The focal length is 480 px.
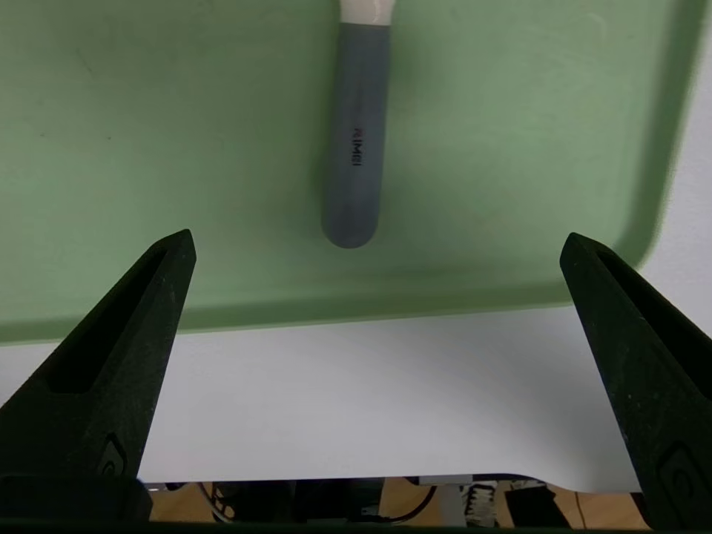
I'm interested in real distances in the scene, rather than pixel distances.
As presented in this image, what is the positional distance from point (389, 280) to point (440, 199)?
0.046 metres

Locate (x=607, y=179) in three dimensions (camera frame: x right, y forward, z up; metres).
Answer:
(0.103, 0.201, 0.036)

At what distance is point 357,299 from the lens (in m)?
0.235

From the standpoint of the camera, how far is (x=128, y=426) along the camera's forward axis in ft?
0.260

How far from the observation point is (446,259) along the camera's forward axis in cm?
22.3

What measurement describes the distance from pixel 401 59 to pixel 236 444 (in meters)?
0.243

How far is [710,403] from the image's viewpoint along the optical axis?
0.073m

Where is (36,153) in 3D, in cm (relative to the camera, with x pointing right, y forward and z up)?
(-13.7, 20.0, 4.9)

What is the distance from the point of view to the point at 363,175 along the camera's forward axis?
182 mm

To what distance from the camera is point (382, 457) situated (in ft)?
0.986

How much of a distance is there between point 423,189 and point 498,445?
0.570 feet

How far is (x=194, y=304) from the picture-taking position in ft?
0.789

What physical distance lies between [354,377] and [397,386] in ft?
0.081

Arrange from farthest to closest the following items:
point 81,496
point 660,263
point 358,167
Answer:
point 660,263 → point 358,167 → point 81,496

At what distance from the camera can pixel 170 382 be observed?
0.273m

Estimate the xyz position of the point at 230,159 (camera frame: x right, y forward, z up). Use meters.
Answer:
(-0.053, 0.200, 0.045)

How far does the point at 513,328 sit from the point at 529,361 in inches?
0.99

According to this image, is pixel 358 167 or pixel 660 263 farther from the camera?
pixel 660 263

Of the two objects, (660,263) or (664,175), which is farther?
(660,263)

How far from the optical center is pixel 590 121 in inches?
7.44

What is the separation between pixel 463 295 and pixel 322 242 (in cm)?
7.1

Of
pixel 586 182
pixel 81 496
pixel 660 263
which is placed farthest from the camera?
pixel 660 263

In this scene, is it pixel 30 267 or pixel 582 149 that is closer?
pixel 582 149
